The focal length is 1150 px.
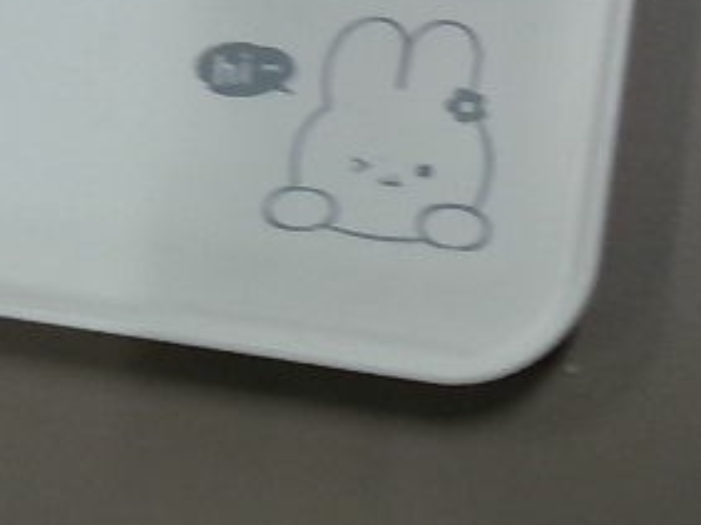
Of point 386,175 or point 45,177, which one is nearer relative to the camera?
point 386,175

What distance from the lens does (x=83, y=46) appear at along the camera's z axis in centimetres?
33.5

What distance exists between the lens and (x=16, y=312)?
1.012 ft

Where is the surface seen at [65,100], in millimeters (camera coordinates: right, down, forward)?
(-80, -46, 332)

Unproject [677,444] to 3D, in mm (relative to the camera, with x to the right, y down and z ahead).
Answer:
(77, 43, 266)

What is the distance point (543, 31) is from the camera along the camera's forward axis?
0.301 metres

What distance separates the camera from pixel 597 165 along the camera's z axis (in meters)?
0.283

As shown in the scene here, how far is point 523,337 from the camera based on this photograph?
277 millimetres

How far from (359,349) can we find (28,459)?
9.3 cm

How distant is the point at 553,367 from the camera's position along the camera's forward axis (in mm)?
278

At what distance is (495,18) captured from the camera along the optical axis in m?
0.306

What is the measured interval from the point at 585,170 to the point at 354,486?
9.8 cm

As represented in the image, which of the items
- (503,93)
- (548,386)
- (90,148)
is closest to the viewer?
(548,386)

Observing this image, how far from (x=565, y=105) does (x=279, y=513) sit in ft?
0.413

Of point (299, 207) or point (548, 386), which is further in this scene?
point (299, 207)

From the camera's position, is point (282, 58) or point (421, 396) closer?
point (421, 396)

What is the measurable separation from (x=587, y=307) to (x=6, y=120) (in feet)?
0.566

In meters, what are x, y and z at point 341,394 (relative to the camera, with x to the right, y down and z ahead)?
(-0.002, 0.033, 0.290)

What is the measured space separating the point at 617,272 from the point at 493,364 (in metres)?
0.040

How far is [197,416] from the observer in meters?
0.298

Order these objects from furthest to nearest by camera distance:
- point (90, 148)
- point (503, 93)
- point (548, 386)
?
point (90, 148), point (503, 93), point (548, 386)

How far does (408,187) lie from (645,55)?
7.0 cm

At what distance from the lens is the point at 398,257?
0.294m
